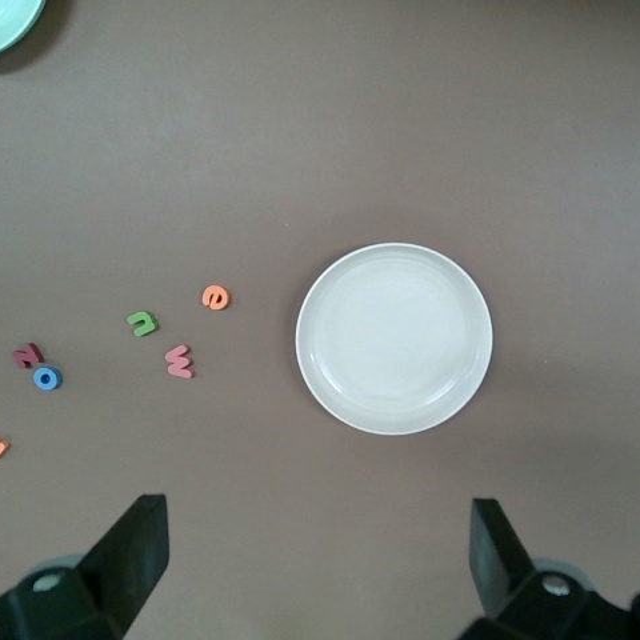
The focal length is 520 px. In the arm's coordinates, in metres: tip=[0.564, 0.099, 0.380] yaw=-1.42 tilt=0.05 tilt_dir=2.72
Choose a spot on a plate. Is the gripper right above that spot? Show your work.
Plate: at (395, 336)
Where the gripper would land: (353, 323)
Offset right in the picture ≈ 0.044 m
Offset up in the picture ≈ -0.015 m
Picture right, in the arm's axes = (cos(yaw), sin(yaw)) = (cos(-1.42), sin(-1.42)) = (0.150, -0.989)
Picture up, in the arm's axes = (-sin(yaw), cos(yaw)) = (0.989, 0.150)
Move = offset right * picture right + offset up * picture up = 0.044 * (0.150, -0.989) + (-0.015) * (0.989, 0.150) = (-0.008, -0.046) m
Goal = tip + move = (0.564, 0.099) + (-0.008, -0.046) = (0.556, 0.053) m
Length of the move = sqrt((-0.008)^2 + (-0.046)^2) = 0.047 m
Lined up (within 0.02 m)? 0.047 >= 0.02, so no
